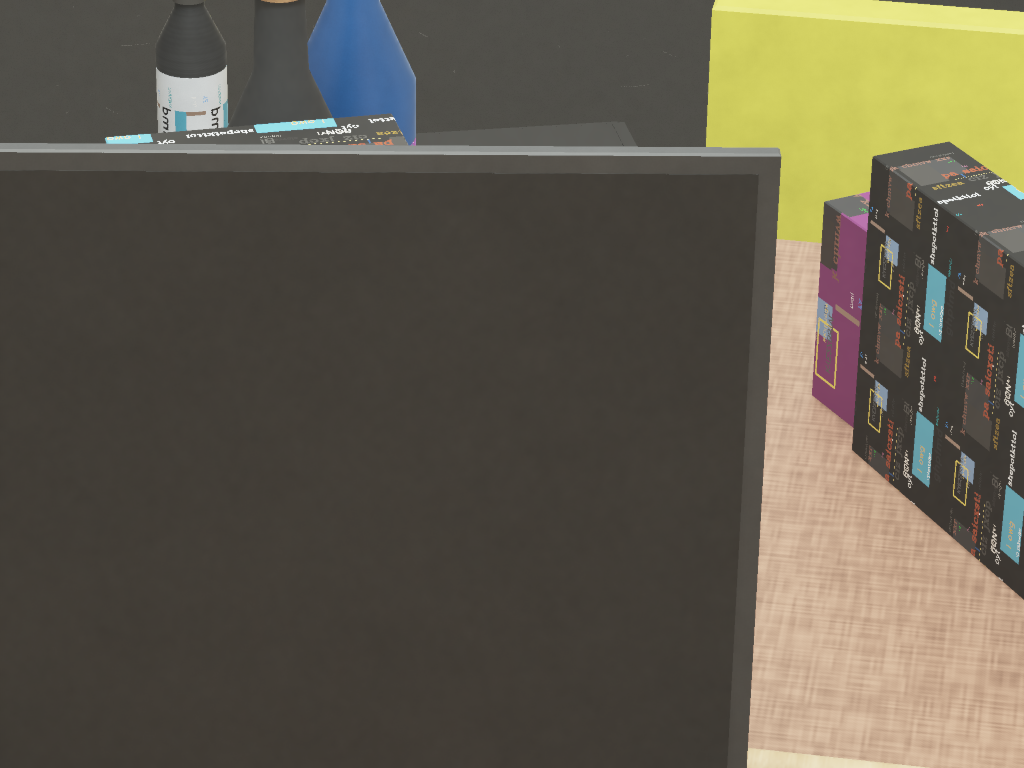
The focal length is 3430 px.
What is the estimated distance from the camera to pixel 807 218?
3699 millimetres

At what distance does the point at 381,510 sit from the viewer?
149.2 centimetres

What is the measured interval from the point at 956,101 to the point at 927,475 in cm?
166.9

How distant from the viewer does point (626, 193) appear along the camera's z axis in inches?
56.01

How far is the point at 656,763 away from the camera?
1557mm

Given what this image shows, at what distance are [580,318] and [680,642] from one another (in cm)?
16.8

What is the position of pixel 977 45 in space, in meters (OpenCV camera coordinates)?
(0.485, -0.352, 3.574)

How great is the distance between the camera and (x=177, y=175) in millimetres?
1415

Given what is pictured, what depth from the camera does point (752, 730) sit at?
1800mm

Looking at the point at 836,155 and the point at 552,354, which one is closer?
the point at 552,354

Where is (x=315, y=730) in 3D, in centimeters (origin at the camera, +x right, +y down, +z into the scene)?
(-8.8, 15.6, 154.5)

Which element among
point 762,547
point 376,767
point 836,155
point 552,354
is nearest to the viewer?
point 552,354

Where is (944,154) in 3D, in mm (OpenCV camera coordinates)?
(250, -132, 1980)

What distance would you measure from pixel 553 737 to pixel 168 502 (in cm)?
20.9

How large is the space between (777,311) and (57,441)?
847mm

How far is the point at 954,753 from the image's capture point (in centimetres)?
178.4

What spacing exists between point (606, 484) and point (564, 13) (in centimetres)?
376.4

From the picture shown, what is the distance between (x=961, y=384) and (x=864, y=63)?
5.601 ft

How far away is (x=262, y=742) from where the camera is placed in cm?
154.7

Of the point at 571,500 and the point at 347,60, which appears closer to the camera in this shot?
the point at 571,500

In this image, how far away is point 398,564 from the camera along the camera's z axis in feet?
4.936

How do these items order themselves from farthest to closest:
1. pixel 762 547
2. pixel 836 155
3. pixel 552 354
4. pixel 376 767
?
pixel 836 155 → pixel 762 547 → pixel 376 767 → pixel 552 354

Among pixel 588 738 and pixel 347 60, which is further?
pixel 347 60
